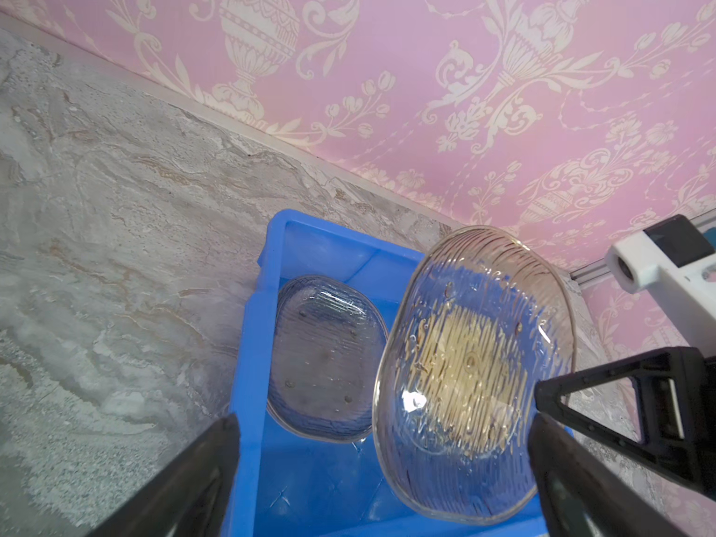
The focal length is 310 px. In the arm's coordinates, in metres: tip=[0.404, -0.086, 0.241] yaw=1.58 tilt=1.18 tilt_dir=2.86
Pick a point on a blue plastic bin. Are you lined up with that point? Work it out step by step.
Blue plastic bin: at (310, 487)
Going straight down, the gripper lands at: (255, 460)
Offset right in the picture ≈ 0.078 m
Offset up in the picture ≈ -0.011 m
Picture right, in the arm's axes = (cos(yaw), sin(yaw)) = (cos(1.58), sin(1.58)) = (-0.009, 1.000)
Picture up, in the arm's axes = (-sin(yaw), cos(yaw)) = (-1.000, -0.009)
Move = offset right × picture right + offset up × picture up = 0.078 × (-0.009, 1.000) + (-0.011) × (-1.000, -0.009) = (0.010, 0.078) m
Goal = tip + move = (0.404, -0.086) + (0.010, 0.078) = (0.414, -0.008) m
Length of the move = √(0.010² + 0.078²) = 0.079 m
Lined up (within 0.02 m)? 0.079 ≥ 0.02, so no
